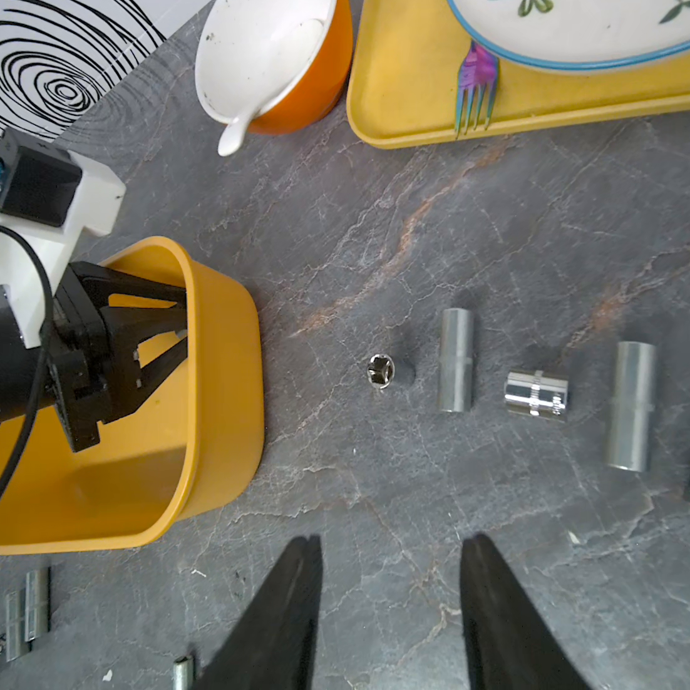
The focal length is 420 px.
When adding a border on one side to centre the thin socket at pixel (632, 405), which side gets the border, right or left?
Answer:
right
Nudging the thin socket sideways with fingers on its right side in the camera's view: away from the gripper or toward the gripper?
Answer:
toward the gripper
